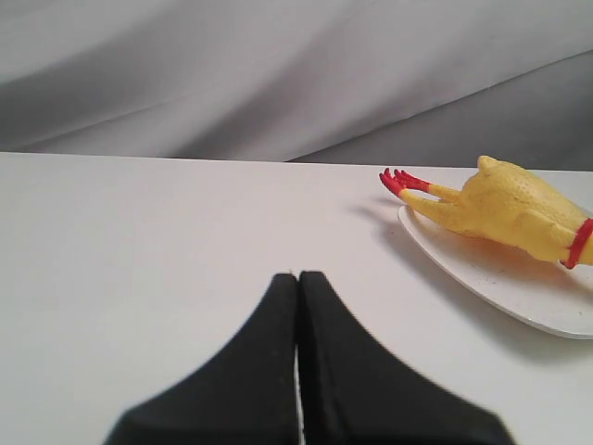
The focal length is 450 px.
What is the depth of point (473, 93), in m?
0.830
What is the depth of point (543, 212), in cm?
42.2
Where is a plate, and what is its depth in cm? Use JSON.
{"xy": [547, 296], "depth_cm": 41.5}
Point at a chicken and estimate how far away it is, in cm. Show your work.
Location: (507, 206)
Endpoints: (480, 236), (504, 161)
Span in pixels = √((504 − 480)² + (236 − 161)²) = 79 px
Actual span ≈ 8.0 cm
Distance from the camera = focal length × actual span / span in pixels = 450 × 8.0 / 79 = 45.6 cm
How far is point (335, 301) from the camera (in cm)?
9.9
